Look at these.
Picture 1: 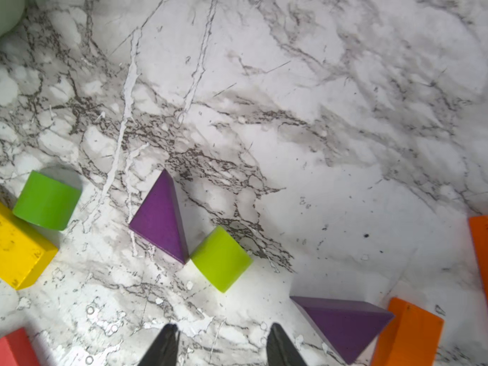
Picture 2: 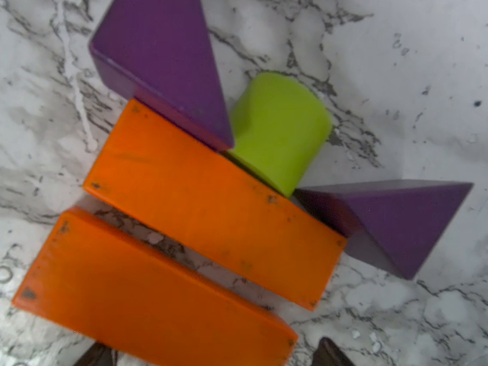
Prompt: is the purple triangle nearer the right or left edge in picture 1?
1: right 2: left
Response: 1

